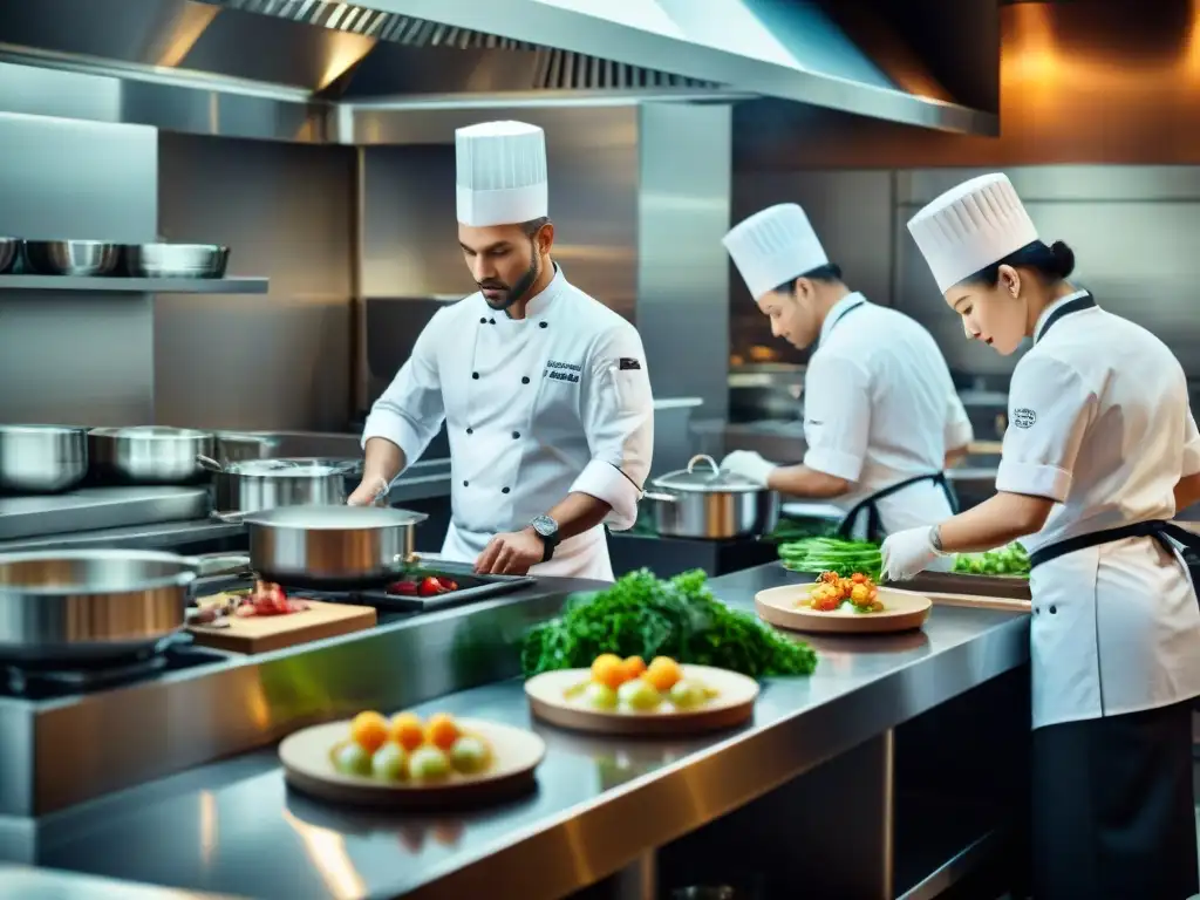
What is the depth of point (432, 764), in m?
1.957
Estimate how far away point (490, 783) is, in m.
1.974
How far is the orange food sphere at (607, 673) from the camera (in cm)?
237.7
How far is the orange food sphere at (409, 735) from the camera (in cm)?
200.8
